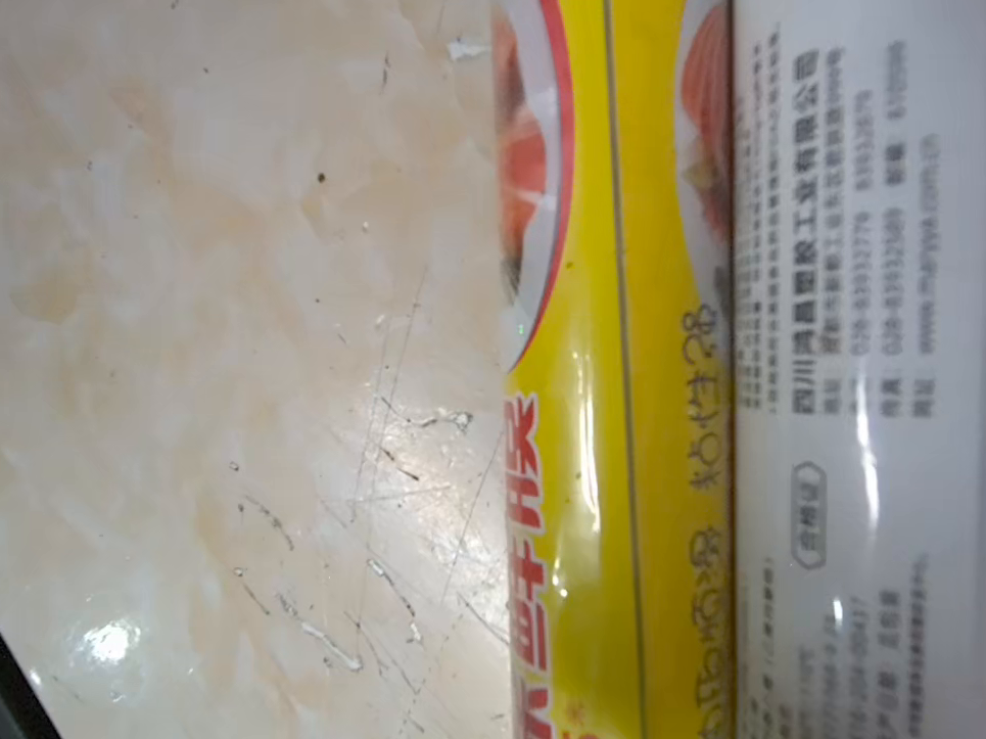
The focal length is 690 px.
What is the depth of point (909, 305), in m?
0.09
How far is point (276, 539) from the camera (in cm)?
17.1
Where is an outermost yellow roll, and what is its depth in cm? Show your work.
Location: (603, 464)
Endpoints: (506, 441), (730, 435)
Size in the image = sqrt((730 - 506)^2 + (441 - 435)^2) = 224 px
Real size ≈ 3.6 cm
Depth = focal length * real size / size in the image = 690 * 3.6 / 224 = 11.1 cm
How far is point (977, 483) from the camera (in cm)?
8.4
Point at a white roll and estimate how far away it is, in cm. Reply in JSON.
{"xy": [931, 355], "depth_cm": 8.4}
